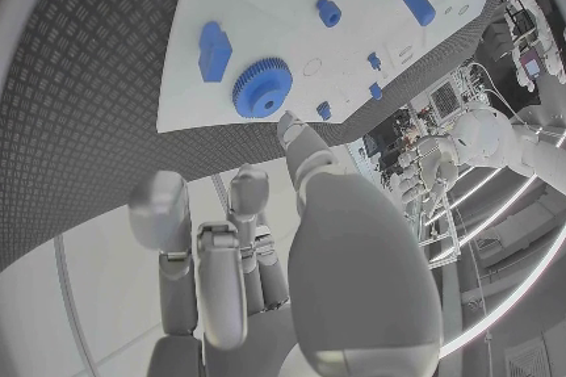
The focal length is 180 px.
<question>Width of the blue gear at <261, 88> please.</question>
<answer>5.7 centimeters</answer>
<question>What distance is the blue gear at <261, 88> from the camera at?</question>
<answer>14.5 centimeters</answer>
